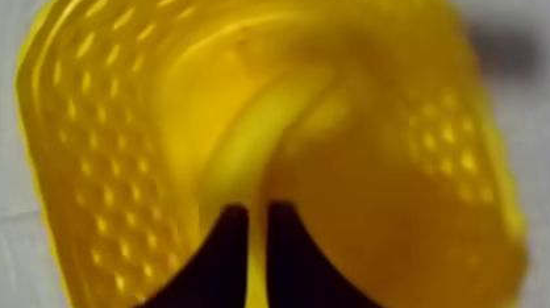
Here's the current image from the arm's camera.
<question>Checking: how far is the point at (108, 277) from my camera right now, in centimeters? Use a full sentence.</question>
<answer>The point at (108, 277) lies at roughly 21.5 cm from the camera.</answer>
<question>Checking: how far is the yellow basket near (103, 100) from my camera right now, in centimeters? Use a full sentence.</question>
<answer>The yellow basket near (103, 100) lies at roughly 23.4 cm from the camera.</answer>
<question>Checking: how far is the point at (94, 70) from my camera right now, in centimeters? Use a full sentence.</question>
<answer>The point at (94, 70) lies at roughly 22.9 cm from the camera.</answer>
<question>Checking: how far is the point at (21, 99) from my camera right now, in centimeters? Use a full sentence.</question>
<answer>The point at (21, 99) lies at roughly 20.6 cm from the camera.</answer>
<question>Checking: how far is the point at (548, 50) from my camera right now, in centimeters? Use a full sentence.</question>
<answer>The point at (548, 50) lies at roughly 26.7 cm from the camera.</answer>
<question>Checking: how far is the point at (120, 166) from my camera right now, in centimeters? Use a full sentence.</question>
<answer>The point at (120, 166) lies at roughly 23.7 cm from the camera.</answer>
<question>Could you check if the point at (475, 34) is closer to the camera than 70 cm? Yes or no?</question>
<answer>yes</answer>
